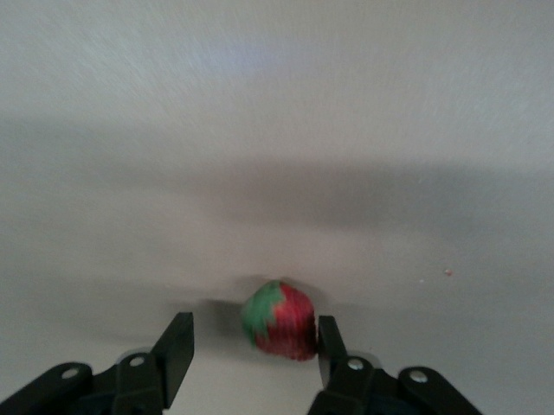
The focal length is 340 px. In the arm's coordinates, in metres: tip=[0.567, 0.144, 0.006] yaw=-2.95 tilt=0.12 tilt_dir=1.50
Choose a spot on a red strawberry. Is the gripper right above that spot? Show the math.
Red strawberry: pixel (278, 315)
Going straight down, the gripper lands at: (257, 330)
Offset right in the image ≈ 0.011 m
Offset up in the image ≈ 0.018 m
Image right, in the arm's axes = (cos(yaw), sin(yaw)) = (cos(-2.95), sin(-2.95)) = (-0.982, -0.190)
Image up, in the arm's axes = (-sin(yaw), cos(yaw)) = (0.190, -0.982)
Move = offset right × image right + offset up × image up = 0.011 × (-0.982, -0.190) + 0.018 × (0.190, -0.982) = (-0.007, -0.020) m
Target = tip + move = (0.567, 0.144) + (-0.007, -0.020) = (0.560, 0.124) m
Distance to move = √((-0.007)² + (-0.020)²) = 0.021 m
Lined up (within 0.02 m)? 0.021 ≥ 0.02, so no
